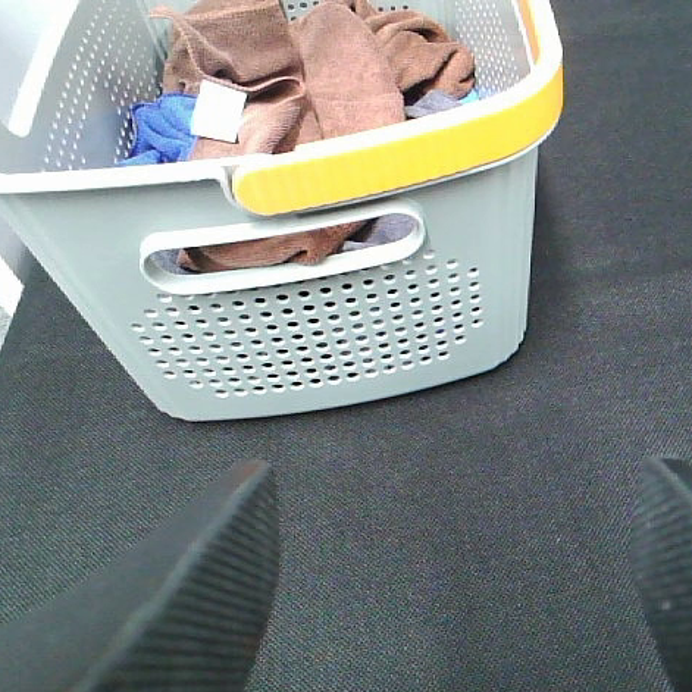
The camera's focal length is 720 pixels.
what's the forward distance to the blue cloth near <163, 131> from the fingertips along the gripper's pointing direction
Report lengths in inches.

15.5 inches

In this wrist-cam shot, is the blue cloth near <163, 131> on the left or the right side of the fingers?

left

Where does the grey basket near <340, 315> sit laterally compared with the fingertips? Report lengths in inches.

left 2.1 inches

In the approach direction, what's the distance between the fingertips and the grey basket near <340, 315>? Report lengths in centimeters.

23.7 centimeters

